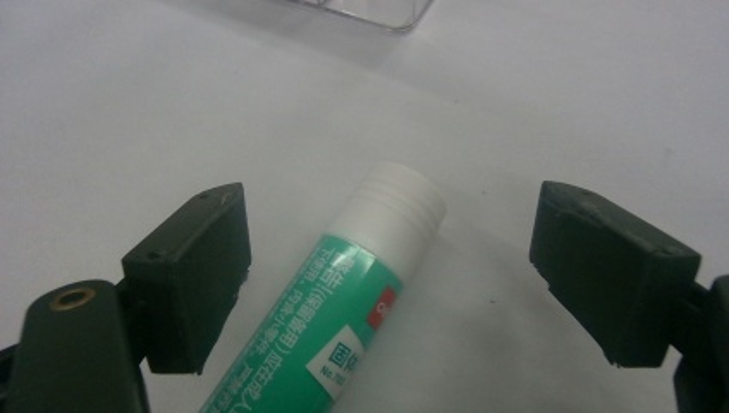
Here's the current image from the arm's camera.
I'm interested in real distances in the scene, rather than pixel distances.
Q1. Kindly provide the distance between the spot at pixel (623,341) and the spot at pixel (207,277).
A1. Somewhere around 8.0 centimeters.

Q2. is the spot at pixel (623,341) behind the spot at pixel (594,162) depth-wise
(yes/no)
A2. No.

Q3. For my depth test, please say which of the spot at pixel (207,277) and the spot at pixel (521,157) is the farther object.
A3. That's the spot at pixel (521,157).

Q4. I need to know: is the spot at pixel (609,345) over 4 centimeters from the camera? (yes/no)
A4. Yes.

Q5. Between the spot at pixel (521,157) and the spot at pixel (487,78), how far is it?
A5. ~3.8 centimeters

Q6. Tell me how far into the scene the spot at pixel (470,317) sits, measured from the camera.
A6. Its depth is about 10.5 centimeters.

Q7. Now find how far the spot at pixel (594,162) is from the spot at pixel (609,345).
A7. Roughly 7.4 centimeters in a straight line.

